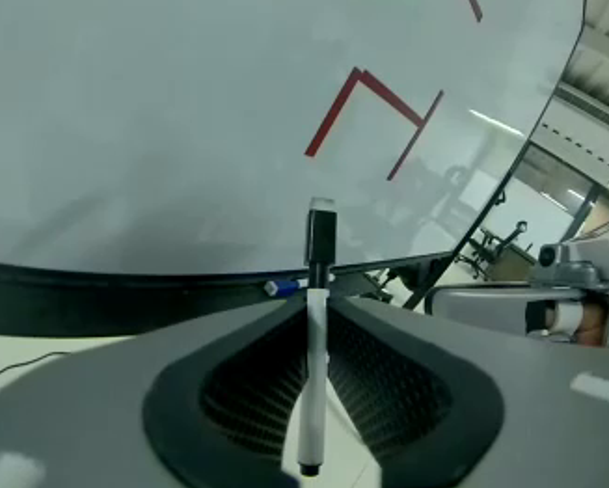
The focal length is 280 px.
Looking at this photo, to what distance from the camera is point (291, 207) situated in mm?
254

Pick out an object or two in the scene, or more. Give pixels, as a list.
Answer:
- white barrel [311, 345]

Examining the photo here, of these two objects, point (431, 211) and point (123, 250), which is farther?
point (431, 211)

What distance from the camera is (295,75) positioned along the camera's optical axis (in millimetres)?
162

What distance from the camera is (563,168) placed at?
12.979 feet

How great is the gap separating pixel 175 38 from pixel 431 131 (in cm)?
30.4

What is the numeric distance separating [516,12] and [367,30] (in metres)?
0.313

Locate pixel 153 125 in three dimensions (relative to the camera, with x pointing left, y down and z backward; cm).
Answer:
(8.6, -6.2, -13.7)

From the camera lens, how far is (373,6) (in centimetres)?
14.9

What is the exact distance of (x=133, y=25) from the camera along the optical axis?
0.309 feet

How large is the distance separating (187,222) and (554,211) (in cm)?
603.6

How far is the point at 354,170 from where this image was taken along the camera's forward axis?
0.271 metres

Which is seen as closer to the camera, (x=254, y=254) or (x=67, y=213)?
(x=67, y=213)

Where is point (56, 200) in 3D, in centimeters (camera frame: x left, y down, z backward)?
(14.3, -1.6, -13.3)

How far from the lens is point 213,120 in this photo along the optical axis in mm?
155

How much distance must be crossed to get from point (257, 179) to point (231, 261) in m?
0.087

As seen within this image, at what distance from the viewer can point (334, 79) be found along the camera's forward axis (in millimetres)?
179

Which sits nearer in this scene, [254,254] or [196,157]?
[196,157]
